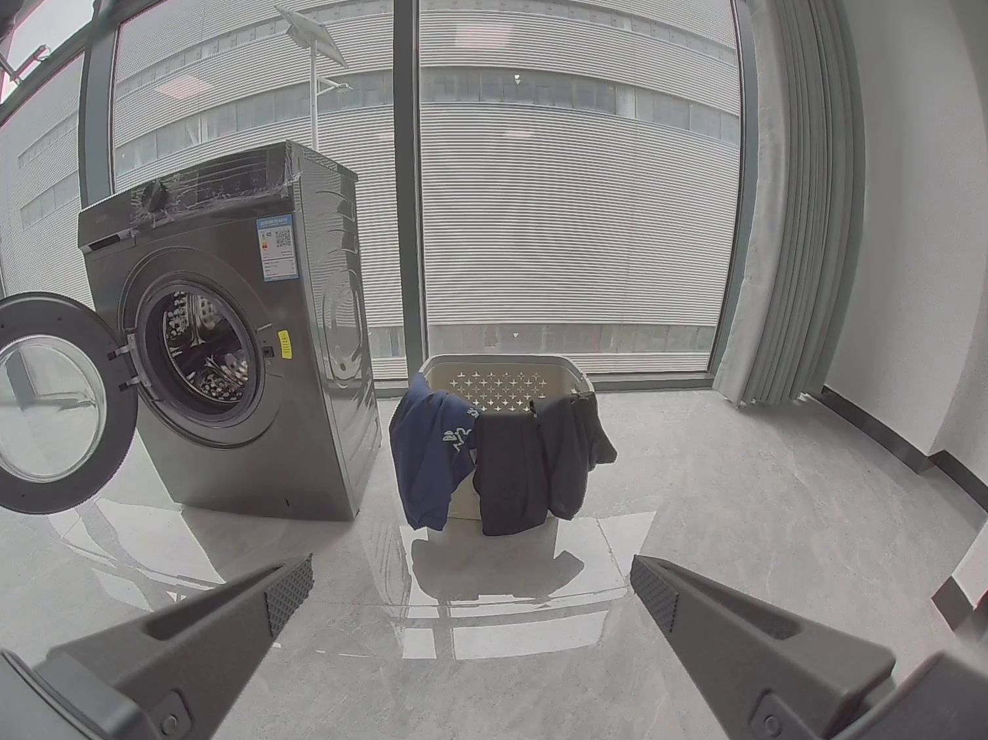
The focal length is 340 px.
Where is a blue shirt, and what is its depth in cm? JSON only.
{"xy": [430, 449], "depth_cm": 66.2}
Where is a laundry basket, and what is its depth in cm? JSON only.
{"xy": [510, 382], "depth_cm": 91.1}
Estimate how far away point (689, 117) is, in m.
1.025
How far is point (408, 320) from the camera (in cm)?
123.1
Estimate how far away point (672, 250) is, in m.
1.289
